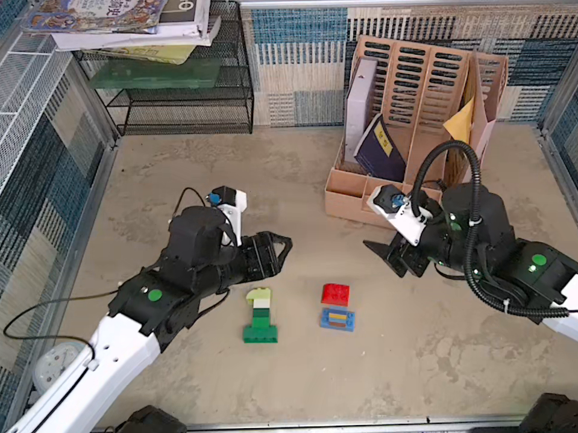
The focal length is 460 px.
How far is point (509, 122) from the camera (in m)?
1.27
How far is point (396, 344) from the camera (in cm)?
87.0
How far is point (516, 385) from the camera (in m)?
0.83
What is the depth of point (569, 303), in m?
0.49
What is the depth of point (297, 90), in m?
1.18
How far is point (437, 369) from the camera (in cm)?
84.5
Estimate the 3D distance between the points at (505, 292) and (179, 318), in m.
0.38
